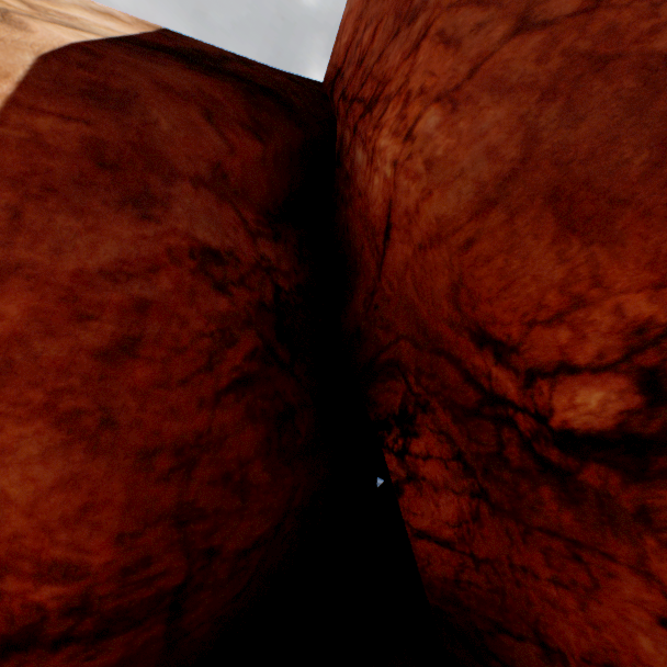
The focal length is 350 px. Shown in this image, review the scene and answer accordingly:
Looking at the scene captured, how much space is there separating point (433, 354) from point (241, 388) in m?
2.28

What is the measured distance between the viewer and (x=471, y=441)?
13.0ft

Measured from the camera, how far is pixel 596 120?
8.94ft

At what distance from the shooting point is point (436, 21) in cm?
354

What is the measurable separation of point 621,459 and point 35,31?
6206 mm

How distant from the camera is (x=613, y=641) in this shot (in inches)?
118

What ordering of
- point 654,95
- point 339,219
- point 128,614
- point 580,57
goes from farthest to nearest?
point 339,219
point 128,614
point 580,57
point 654,95

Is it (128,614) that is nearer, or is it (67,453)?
(67,453)

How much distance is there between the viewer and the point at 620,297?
2.46 m

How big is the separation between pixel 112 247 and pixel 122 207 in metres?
0.38

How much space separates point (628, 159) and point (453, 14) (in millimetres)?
2259

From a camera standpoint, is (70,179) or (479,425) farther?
(479,425)

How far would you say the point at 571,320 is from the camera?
8.81 feet

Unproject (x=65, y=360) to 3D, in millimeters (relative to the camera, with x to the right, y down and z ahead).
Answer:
(-2205, 226, 2917)

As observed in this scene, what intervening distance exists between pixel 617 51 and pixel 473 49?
115 centimetres

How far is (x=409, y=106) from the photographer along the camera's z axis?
3.70 meters

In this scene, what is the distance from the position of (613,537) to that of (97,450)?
4280 millimetres

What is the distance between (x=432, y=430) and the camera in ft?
14.4

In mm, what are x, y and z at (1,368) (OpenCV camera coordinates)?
(-2598, 276, 2783)

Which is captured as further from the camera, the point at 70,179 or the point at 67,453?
the point at 70,179

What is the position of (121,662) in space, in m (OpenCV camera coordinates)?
(-1.96, 3.04, 3.22)

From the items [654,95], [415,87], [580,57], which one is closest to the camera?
[654,95]

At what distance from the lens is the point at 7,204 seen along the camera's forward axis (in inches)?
117
